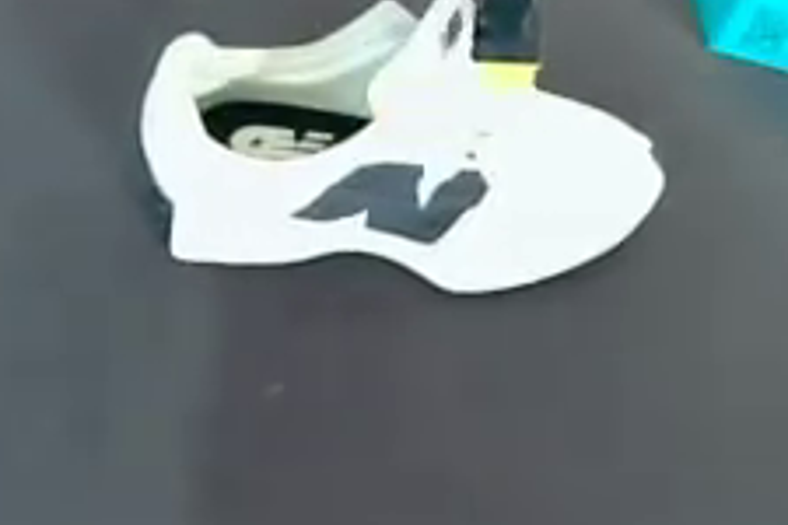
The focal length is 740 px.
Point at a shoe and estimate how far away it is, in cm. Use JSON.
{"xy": [358, 141], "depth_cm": 33.4}
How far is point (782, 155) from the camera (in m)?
0.485
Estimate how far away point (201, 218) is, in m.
0.382
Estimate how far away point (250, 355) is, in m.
0.388
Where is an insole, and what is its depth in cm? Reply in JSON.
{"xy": [257, 131], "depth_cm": 39.4}
